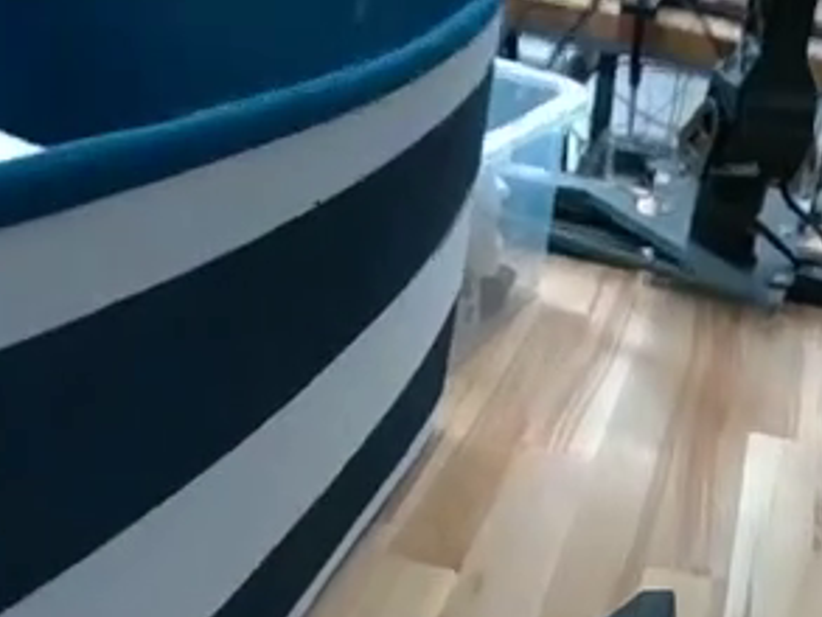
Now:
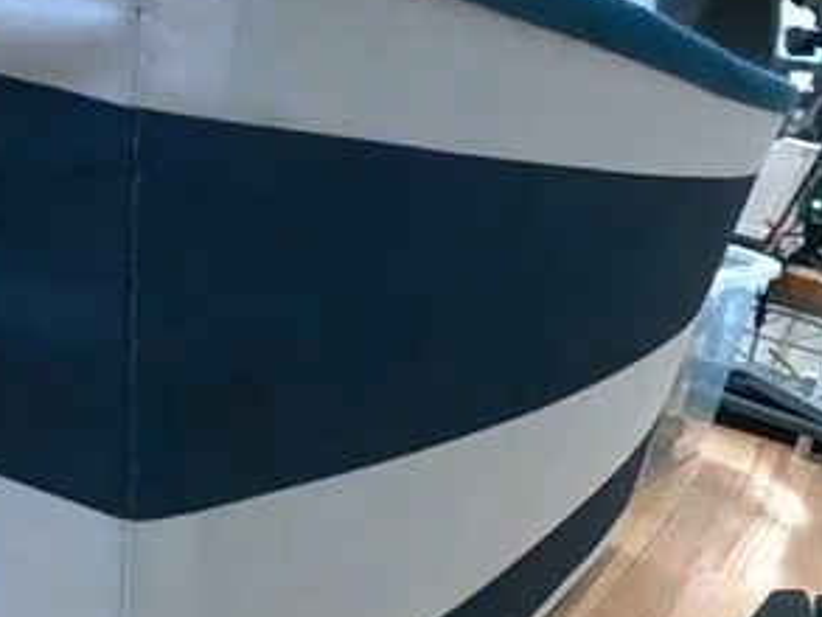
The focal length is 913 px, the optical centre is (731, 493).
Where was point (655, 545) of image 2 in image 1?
[481, 422]
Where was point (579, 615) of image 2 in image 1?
[404, 513]
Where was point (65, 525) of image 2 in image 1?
out of view
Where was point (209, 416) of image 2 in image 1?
out of view
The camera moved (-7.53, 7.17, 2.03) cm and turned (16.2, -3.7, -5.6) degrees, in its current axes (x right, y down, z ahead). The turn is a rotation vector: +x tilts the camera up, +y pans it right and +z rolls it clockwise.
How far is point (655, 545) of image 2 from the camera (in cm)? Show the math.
Match in image 1: (481, 422)
Lens distortion: small
Corrected for the turn = (481, 422) rotated by (-16.2, 3.7, 5.6) degrees = (536, 660)
Parallax in x = 536 - 655 = -119 px
Pixels from centre = 536 - 731 = -195 px
Depth = (focal length * move right - pixels from centre * move ahead) / parallax = (913 * (-7.53) - (-195) * 2.03) / (-119) = (-6874.89 - (-395.85)) / (-119) = -6479.04 / (-119) = 54.4 cm
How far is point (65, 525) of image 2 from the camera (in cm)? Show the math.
Match in image 1: out of view, so can't triangulate
Depth by eye ~ 15.8 cm
